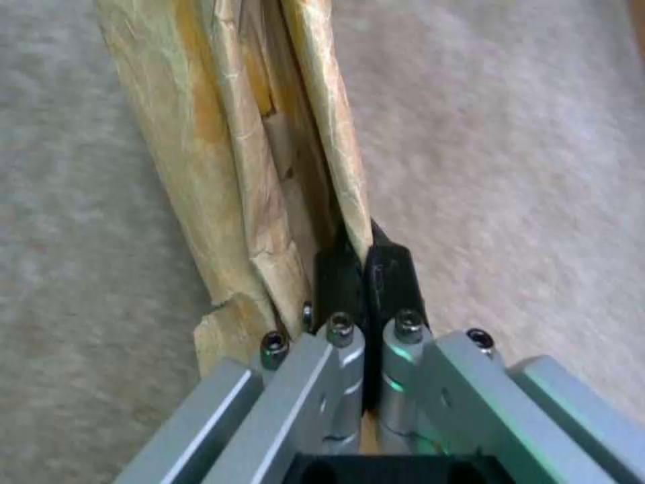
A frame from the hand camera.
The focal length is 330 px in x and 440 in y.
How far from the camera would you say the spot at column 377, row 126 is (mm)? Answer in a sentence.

The distance from the camera to the spot at column 377, row 126 is 206 millimetres.

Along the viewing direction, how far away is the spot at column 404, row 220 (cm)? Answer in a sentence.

The spot at column 404, row 220 appears at a camera distance of 19.9 centimetres.

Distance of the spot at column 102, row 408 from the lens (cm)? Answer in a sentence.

The distance between the lens and the spot at column 102, row 408 is 11.5 centimetres.

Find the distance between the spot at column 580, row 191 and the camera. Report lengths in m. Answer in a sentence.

Relative to the camera, the spot at column 580, row 191 sits at a depth of 0.311 metres.

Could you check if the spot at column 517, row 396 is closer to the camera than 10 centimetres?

yes

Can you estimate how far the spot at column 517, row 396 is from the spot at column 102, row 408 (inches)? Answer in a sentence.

The real-world distance between the spot at column 102, row 408 and the spot at column 517, row 396 is approximately 5.1 inches.

